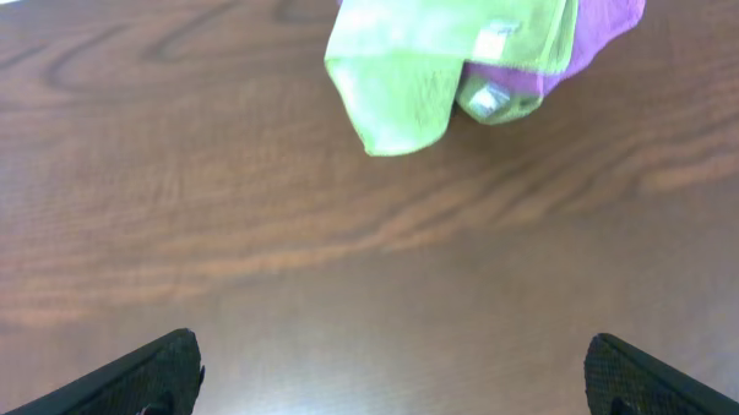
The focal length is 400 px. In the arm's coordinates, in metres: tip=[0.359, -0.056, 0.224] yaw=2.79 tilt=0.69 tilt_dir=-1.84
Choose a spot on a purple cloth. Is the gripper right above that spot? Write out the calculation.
Purple cloth: at (608, 17)
Going straight down, the gripper lands at: (408, 337)
Offset right in the picture ≈ 0.185 m
Offset up in the picture ≈ 0.281 m
Picture right, in the arm's axes = (cos(yaw), sin(yaw)) = (cos(2.79), sin(2.79)) = (-0.939, 0.344)
Picture up, in the arm's axes = (-sin(yaw), cos(yaw)) = (-0.344, -0.939)
Move = offset right × picture right + offset up × picture up = 0.185 × (-0.939, 0.344) + 0.281 × (-0.344, -0.939) = (-0.270, -0.200) m
Goal = tip + move = (0.359, -0.056) + (-0.270, -0.200) = (0.089, -0.256) m
Distance to move = √((-0.270)² + (-0.200)²) = 0.336 m
Lined up (within 0.02 m)? 0.336 ≥ 0.02, so no
